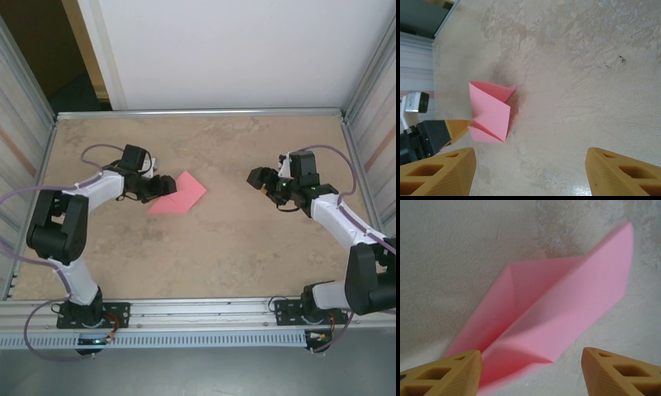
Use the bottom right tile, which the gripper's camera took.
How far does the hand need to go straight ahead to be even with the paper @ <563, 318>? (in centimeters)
5.5
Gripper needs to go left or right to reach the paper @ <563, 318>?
right
